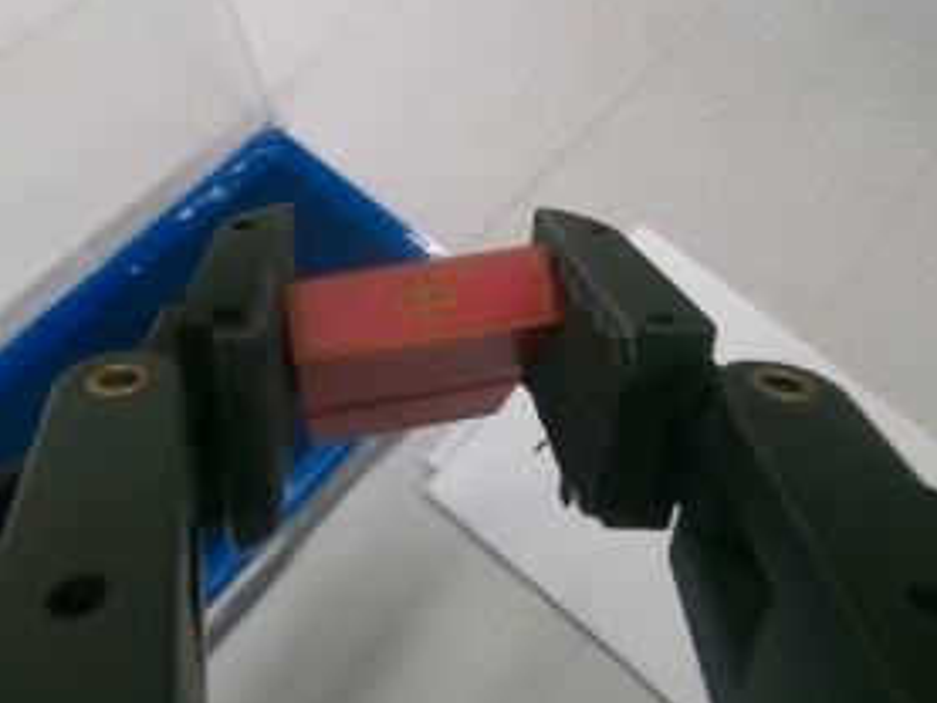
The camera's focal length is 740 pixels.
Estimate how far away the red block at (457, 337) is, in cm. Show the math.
Physical size ≈ 3.5 cm
Opposite edges: (294, 364), (555, 322)
Size in the image = √((555 - 294)² + (364 - 322)²) = 264 px
Depth = focal length · physical size / size in the image = 740 · 3.5 / 264 = 9.8 cm
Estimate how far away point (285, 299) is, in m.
0.095
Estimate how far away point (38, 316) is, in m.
0.186
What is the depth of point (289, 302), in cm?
9.6
